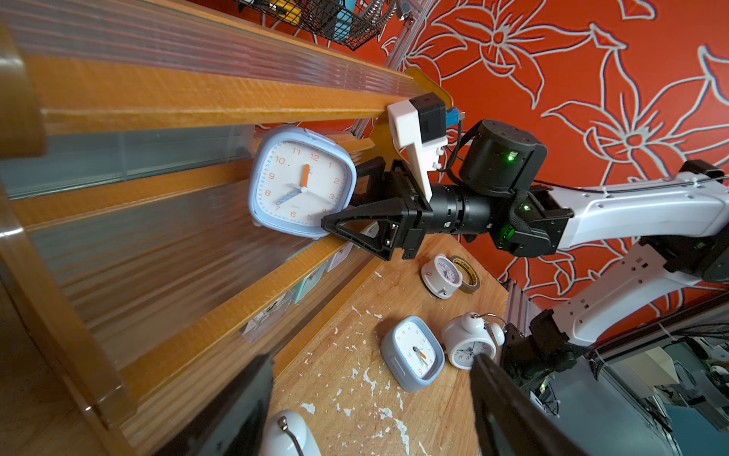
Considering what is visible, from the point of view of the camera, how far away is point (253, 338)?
304mm

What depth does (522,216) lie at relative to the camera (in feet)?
0.934

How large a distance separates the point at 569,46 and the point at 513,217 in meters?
0.610

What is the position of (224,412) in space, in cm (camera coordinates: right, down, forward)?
(-3.8, 4.7, 6.7)

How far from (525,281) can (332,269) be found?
681 millimetres

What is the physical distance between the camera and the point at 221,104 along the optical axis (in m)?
0.106

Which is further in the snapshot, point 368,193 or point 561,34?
point 561,34

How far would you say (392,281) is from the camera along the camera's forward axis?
1.747ft

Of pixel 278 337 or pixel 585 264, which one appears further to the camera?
pixel 585 264

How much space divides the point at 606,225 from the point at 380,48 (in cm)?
76.2

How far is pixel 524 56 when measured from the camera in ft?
2.203

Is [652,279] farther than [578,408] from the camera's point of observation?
No

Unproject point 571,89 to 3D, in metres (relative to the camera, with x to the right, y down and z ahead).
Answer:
(0.505, -0.304, 0.634)

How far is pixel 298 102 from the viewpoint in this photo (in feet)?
0.478

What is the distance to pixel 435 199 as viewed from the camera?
27.3cm

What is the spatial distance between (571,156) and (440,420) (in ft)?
2.206

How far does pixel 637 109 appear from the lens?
0.580 m
